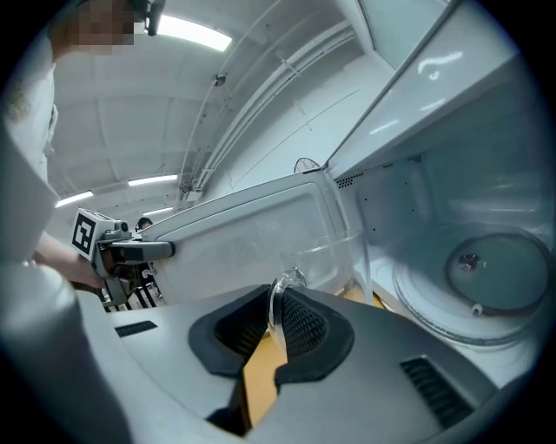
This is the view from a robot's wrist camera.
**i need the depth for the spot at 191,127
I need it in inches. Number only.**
90.5

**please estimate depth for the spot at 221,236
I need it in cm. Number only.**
19.3

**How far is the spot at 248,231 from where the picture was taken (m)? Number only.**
0.201

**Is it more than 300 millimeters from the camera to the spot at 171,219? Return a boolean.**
false

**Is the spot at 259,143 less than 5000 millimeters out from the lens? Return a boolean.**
true

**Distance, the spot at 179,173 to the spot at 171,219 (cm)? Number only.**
438.1

